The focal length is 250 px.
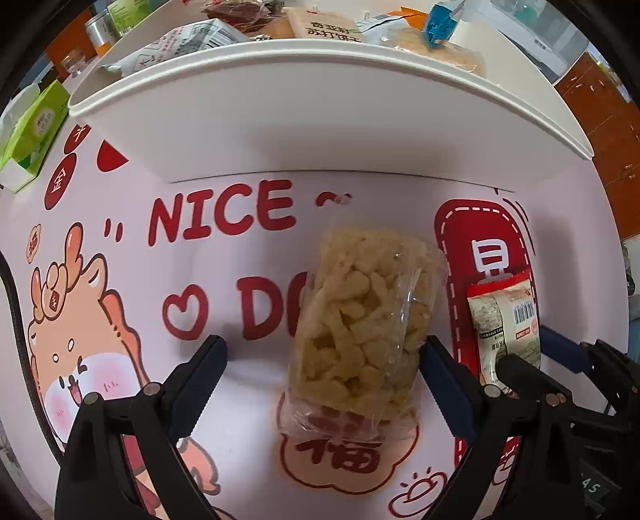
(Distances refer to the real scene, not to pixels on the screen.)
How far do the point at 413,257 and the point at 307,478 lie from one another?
0.134 meters

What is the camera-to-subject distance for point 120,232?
12.2cm

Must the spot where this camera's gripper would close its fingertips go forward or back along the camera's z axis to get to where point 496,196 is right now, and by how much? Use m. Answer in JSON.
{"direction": "forward", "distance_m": 0.020}

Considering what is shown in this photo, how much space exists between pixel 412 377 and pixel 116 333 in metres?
0.167

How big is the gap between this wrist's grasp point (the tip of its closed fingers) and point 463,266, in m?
0.099

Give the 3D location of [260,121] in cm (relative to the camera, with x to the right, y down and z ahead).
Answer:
(-2.5, -6.3, 8.8)

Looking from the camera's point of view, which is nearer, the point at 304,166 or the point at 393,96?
the point at 393,96

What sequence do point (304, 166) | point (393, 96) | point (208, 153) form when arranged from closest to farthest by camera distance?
point (393, 96), point (208, 153), point (304, 166)

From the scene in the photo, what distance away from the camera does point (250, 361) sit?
11.6 cm

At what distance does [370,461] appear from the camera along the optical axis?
0.109m

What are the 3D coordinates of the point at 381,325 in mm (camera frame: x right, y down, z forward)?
(25, 22, 94)

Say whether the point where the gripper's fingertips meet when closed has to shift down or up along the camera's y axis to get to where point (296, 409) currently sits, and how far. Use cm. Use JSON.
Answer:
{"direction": "down", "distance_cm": 3.7}

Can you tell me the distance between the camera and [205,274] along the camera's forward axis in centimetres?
12.3

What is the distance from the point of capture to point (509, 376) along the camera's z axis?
9.9cm

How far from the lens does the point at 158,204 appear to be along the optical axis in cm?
12.8

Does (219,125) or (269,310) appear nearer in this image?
(219,125)

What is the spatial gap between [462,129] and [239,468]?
214 millimetres

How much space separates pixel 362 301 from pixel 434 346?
0.039 meters

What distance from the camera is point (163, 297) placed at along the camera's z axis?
0.118m

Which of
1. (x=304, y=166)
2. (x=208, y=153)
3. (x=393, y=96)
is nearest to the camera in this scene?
(x=393, y=96)

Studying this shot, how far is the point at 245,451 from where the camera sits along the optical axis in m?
0.105

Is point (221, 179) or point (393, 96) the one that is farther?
point (221, 179)

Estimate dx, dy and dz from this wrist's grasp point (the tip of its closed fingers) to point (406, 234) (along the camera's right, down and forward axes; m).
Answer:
(0.052, -0.056, 0.006)

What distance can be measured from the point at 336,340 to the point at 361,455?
8.1 centimetres

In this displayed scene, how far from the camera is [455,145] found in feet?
0.339

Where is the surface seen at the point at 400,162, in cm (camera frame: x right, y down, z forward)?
(4.7, -6.3, 12.7)
